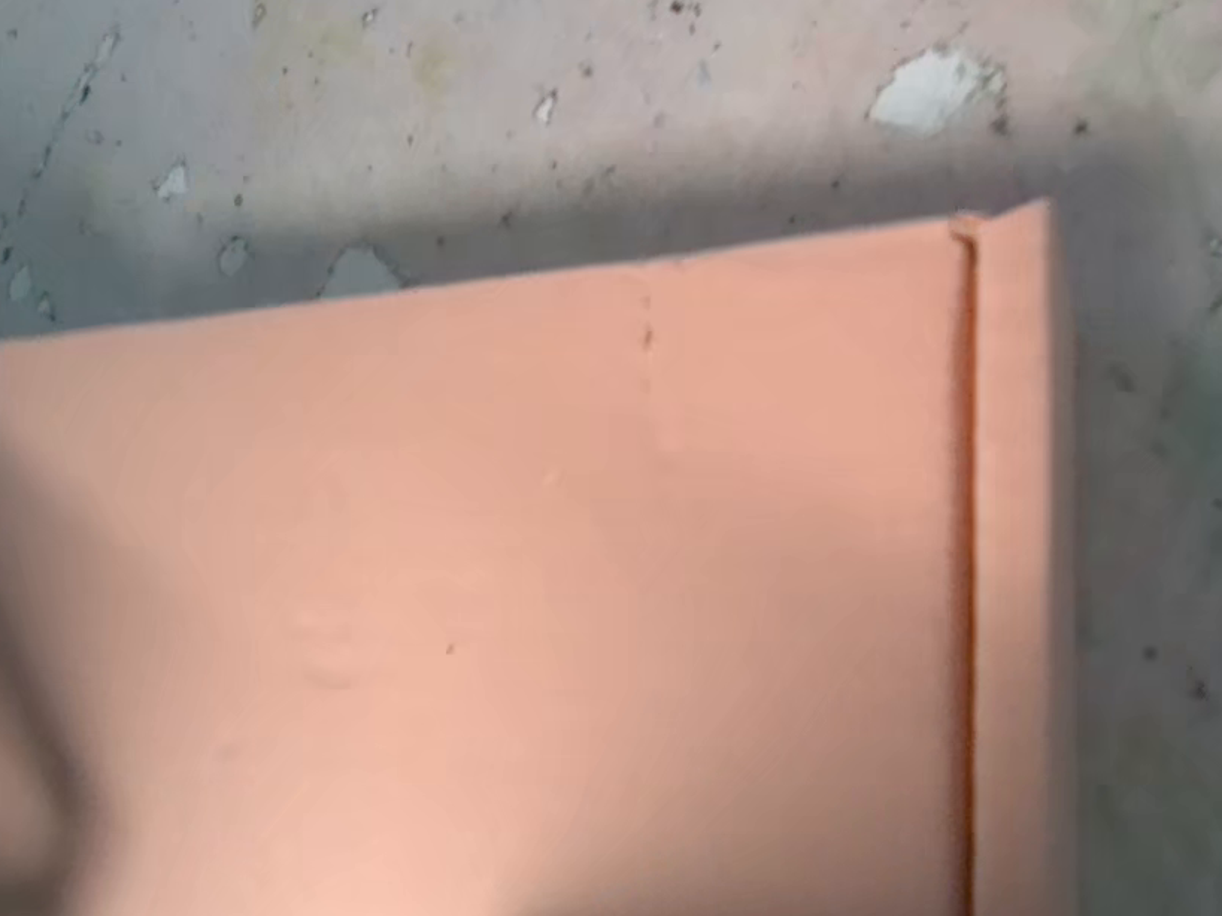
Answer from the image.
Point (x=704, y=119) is 0.000 m above the table.
